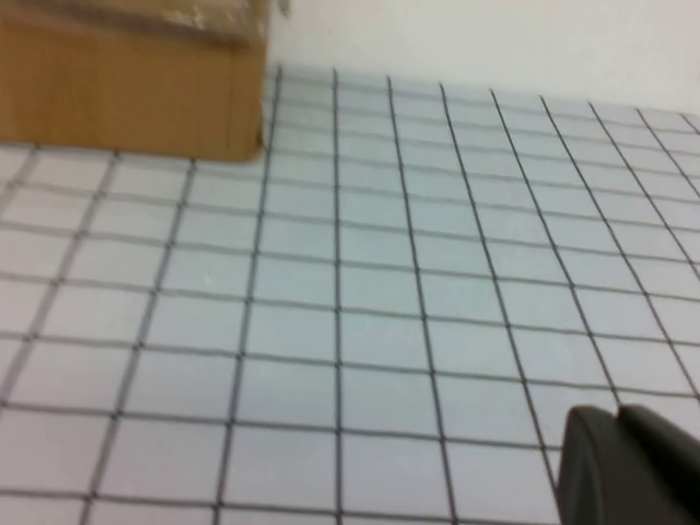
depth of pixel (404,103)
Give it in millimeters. 572mm
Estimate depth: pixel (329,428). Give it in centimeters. 30.3cm
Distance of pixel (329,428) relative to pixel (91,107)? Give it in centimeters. 25.0cm
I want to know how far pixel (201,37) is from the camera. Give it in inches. 14.9in
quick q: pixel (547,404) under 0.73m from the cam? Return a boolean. true
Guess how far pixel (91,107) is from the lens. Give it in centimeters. 40.8cm
